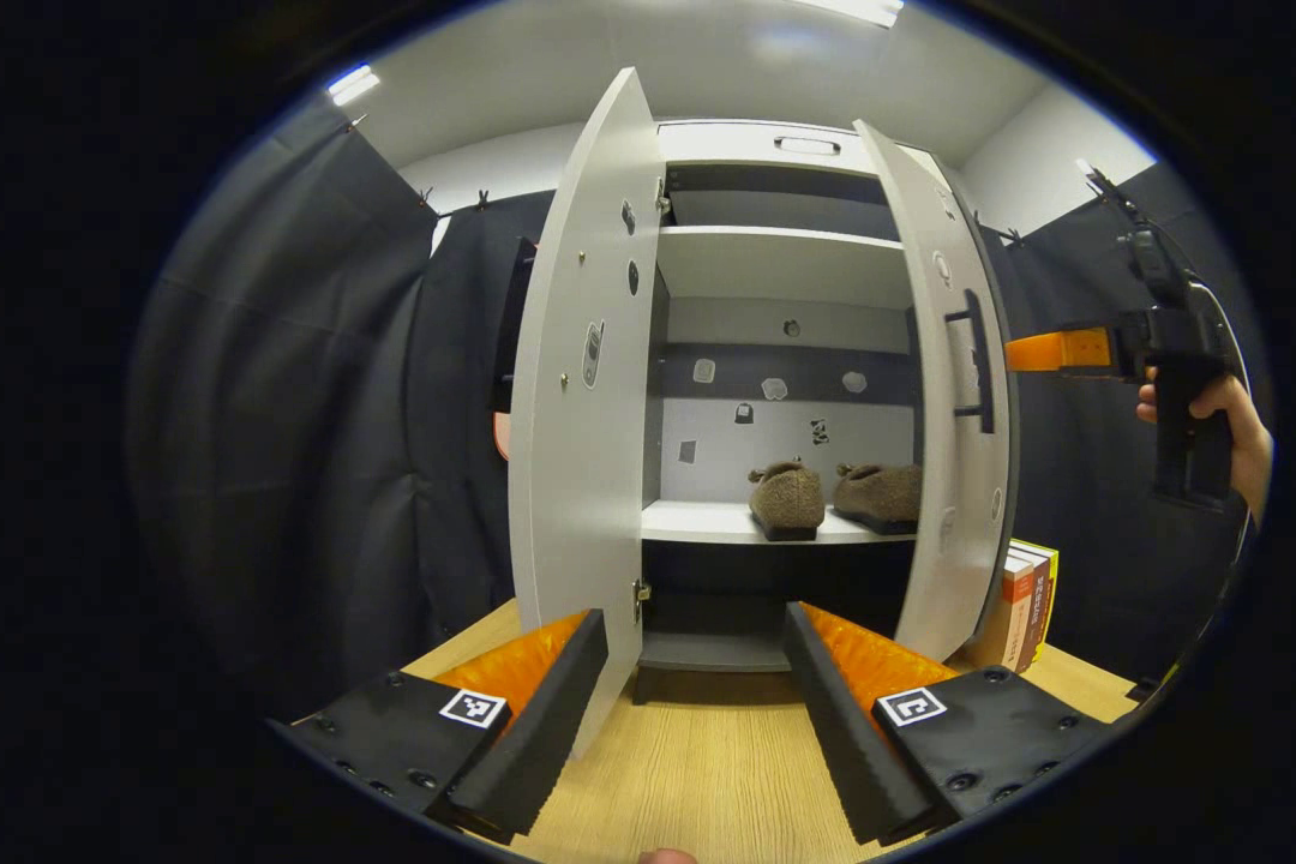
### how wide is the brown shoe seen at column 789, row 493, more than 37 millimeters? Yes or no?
Yes

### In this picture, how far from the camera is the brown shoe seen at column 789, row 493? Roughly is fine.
406 millimeters

